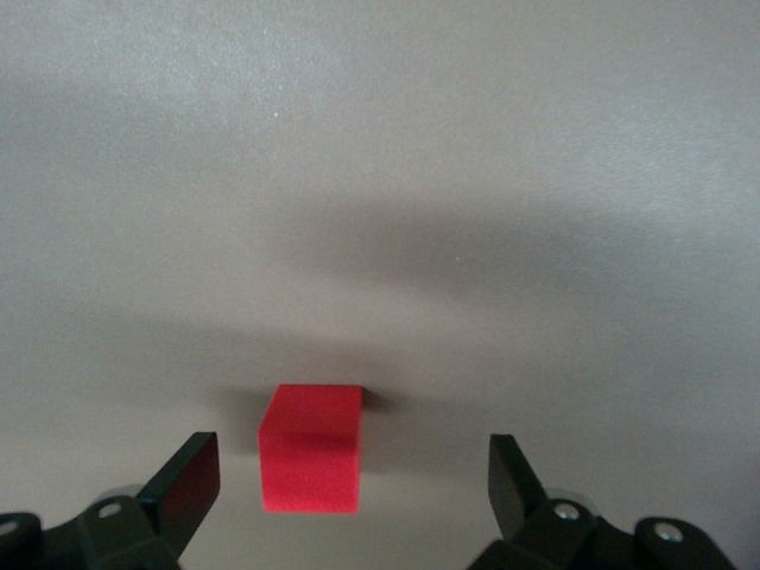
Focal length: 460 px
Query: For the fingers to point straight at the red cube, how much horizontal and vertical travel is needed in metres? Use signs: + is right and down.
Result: (-0.015, -0.009)
